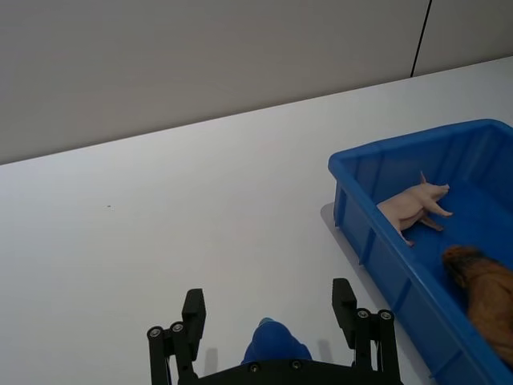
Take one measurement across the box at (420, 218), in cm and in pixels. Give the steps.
Actual size ≈ 17.9 cm
Edges: (420, 131), (420, 354)
Apparent size = 354 - 131 = 223 px
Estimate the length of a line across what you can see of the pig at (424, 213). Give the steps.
Actual size ≈ 4.5 cm
Edges: (407, 188), (436, 229)
Apparent size = sqrt((436 - 407)^2 + (229 - 188)^2) = 50 px
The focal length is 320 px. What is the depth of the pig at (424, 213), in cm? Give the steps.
Distance = focal length * actual size / apparent size = 320 * 4.5 / 50 = 28.8 cm
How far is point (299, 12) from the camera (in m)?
0.41
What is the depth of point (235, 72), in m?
0.43
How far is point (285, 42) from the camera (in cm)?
43.3
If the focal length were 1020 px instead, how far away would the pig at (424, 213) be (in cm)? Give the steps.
Distance = focal length * actual size / apparent size = 1020 * 4.5 / 50 = 91.8 cm
